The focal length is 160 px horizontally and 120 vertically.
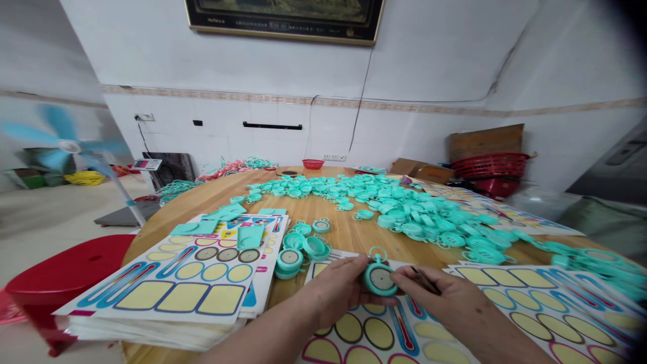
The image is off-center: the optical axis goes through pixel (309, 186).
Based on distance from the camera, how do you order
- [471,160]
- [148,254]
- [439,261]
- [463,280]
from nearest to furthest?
[463,280]
[148,254]
[439,261]
[471,160]

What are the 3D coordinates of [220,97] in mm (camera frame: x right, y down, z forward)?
(-774, -1028, 1386)

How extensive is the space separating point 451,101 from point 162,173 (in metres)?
2.98

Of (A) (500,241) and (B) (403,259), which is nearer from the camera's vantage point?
(B) (403,259)

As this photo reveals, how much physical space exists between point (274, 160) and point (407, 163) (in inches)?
52.28

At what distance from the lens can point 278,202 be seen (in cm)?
57.9

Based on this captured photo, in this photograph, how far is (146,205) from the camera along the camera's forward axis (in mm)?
1682

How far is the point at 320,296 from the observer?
0.18 meters

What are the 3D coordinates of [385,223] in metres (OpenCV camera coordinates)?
(0.219, 0.142, 0.454)

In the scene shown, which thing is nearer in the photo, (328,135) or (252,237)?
(252,237)

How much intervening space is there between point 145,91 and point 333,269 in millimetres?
2106

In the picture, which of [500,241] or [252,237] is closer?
[252,237]

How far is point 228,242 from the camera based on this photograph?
0.33 metres

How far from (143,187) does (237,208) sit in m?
2.12

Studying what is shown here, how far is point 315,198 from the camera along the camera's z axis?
0.63 meters

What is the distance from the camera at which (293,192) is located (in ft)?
2.12

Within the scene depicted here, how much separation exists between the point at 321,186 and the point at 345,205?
17.5 cm

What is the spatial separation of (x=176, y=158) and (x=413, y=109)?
241.0cm

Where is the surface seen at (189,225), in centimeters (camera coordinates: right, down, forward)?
(-27.4, 12.0, 36.3)

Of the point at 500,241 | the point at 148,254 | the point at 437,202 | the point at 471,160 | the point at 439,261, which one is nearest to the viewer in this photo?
the point at 148,254

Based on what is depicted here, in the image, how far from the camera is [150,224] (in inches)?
16.35

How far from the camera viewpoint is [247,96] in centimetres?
138.7

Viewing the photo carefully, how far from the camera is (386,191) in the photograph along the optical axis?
638mm
